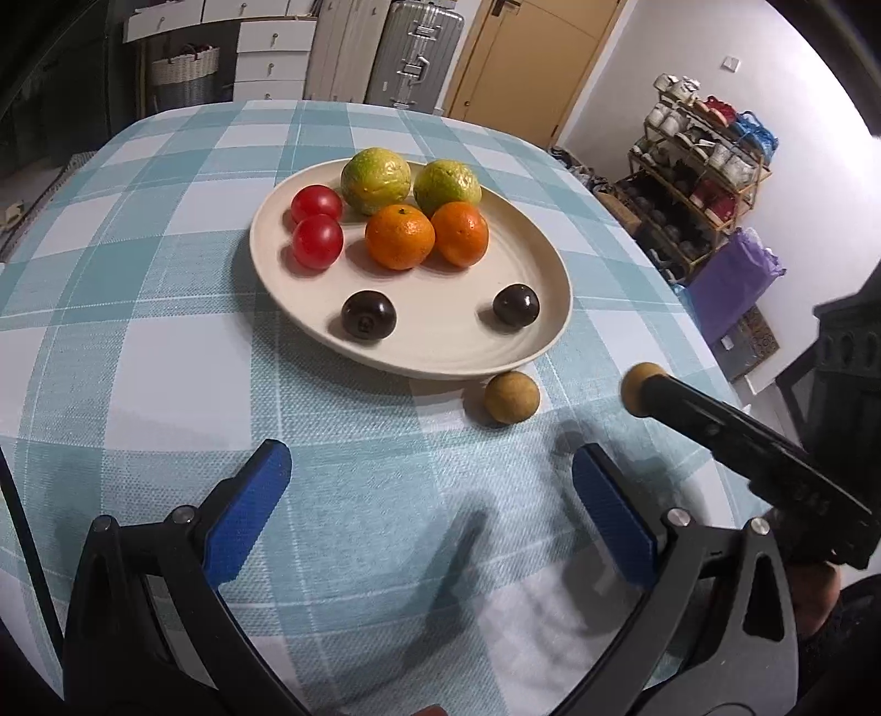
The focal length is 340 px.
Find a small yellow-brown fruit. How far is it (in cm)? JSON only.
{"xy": [512, 396], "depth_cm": 14.5}
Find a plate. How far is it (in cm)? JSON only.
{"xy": [447, 334], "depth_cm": 18.0}
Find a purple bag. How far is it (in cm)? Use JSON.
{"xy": [720, 287], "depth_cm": 100.7}
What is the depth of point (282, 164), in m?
0.25
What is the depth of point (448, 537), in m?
0.12
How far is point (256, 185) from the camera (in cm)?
22.2
